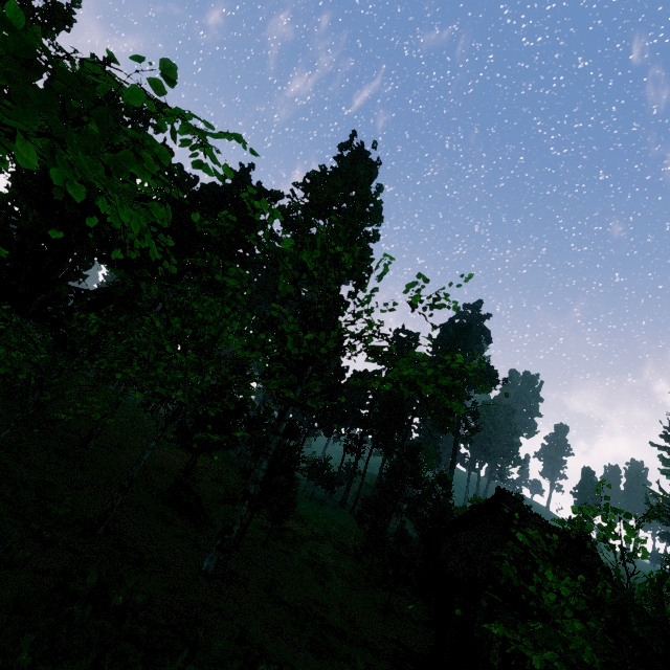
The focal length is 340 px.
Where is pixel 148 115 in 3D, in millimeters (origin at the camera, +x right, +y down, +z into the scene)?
(-22034, -25860, 39500)

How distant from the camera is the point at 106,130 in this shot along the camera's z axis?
1.90m

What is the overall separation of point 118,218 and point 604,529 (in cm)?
798

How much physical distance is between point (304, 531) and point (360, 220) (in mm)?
43419

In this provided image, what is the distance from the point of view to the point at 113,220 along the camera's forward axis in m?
2.14

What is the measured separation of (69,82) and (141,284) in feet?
73.6

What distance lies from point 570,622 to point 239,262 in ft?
164

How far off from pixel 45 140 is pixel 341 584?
21395 mm

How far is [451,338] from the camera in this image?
68.8 m

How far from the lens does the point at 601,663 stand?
55.9 inches

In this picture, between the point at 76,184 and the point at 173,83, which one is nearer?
the point at 76,184

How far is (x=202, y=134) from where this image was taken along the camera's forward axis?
8.30 feet

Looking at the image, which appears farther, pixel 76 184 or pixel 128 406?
pixel 128 406

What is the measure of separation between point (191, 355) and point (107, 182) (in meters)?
18.7

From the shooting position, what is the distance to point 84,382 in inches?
1054

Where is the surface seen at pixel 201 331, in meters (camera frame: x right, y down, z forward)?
(-4.78, -0.13, 12.00)

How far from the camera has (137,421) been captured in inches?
1261

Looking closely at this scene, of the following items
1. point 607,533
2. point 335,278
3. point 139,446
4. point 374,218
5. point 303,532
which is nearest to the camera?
point 607,533

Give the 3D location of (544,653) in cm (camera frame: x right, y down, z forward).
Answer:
(234, 356, 374)

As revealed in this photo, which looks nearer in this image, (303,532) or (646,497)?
(303,532)

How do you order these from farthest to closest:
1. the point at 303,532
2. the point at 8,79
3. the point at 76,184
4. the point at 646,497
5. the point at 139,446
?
the point at 646,497 → the point at 139,446 → the point at 303,532 → the point at 76,184 → the point at 8,79

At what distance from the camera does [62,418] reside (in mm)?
8531

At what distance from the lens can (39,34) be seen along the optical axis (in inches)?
79.5
